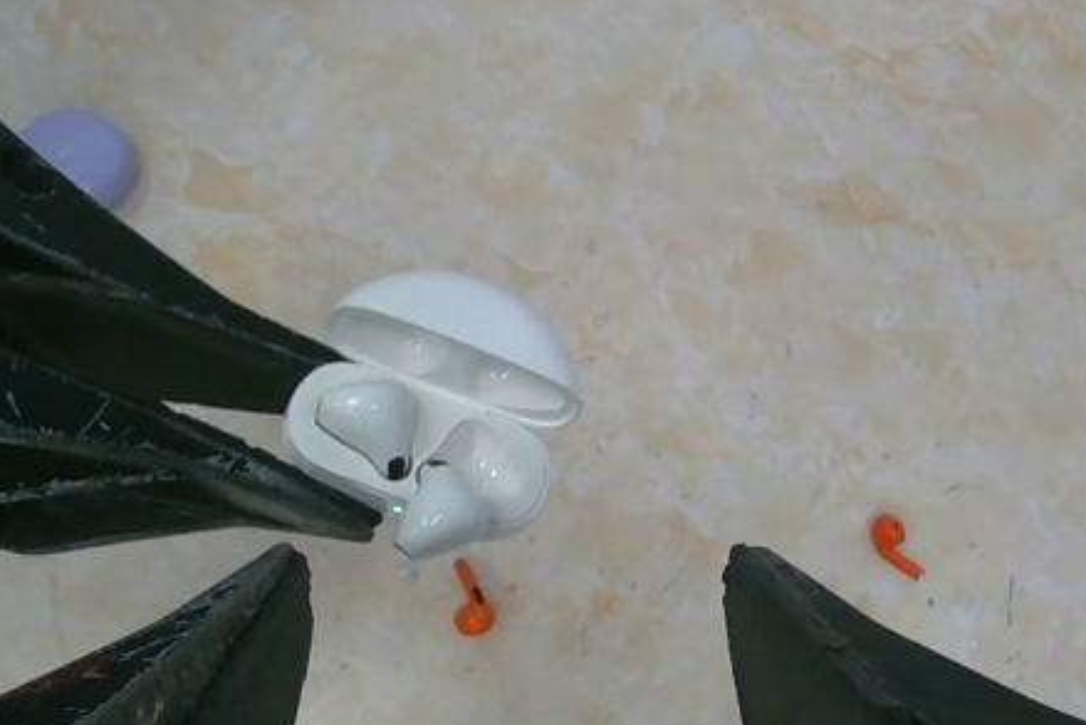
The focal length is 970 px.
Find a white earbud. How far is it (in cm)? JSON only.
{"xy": [369, 416], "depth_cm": 16.3}
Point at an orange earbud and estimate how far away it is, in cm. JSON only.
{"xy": [886, 533], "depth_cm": 43.2}
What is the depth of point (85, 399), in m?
0.156
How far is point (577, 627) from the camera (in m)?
0.411
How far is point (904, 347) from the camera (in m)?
0.470
